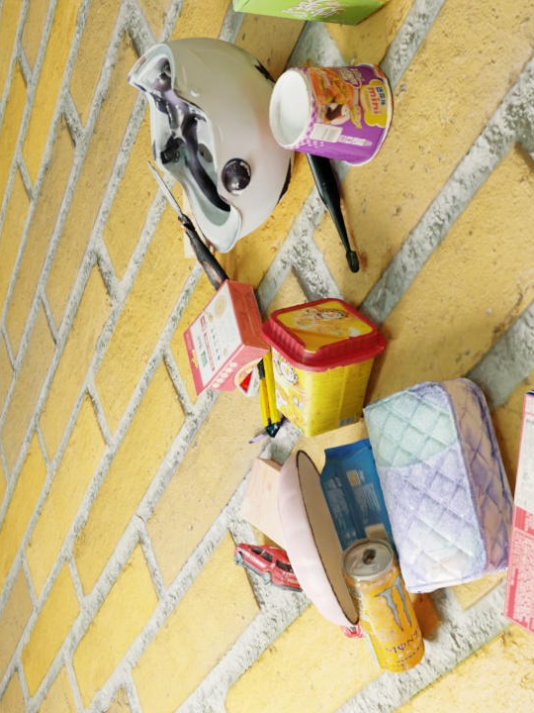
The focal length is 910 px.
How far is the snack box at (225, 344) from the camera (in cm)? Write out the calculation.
Endpoints: (226, 280), (226, 391)
Physical size ≈ 15.1 cm
Size in the image = 391 − 280 = 111 px
Distance = focal length × physical size ÷ size in the image = 910 × 15.1 ÷ 111 = 123.8 cm
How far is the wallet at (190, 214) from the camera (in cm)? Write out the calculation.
Endpoints: (181, 190), (210, 250)
Physical size ≈ 9.9 cm
Size in the image = √((210 − 181)² + (250 − 190)²) = 67 px
Distance = focal length × physical size ÷ size in the image = 910 × 9.9 ÷ 67 = 134.5 cm
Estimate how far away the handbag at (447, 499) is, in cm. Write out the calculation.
Endpoints: (418, 383), (468, 582)
Physical size ≈ 19.8 cm
Size in the image = √((468 − 418)² + (582 − 383)²) = 205 px
Distance = focal length × physical size ÷ size in the image = 910 × 19.8 ÷ 205 = 87.9 cm
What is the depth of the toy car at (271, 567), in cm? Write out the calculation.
Endpoints: (234, 559), (297, 578)
Physical size ≈ 8.7 cm
Size in the image = √((297 − 234)² + (578 − 559)²) = 66 px
Distance = focal length × physical size ÷ size in the image = 910 × 8.7 ÷ 66 = 120.0 cm
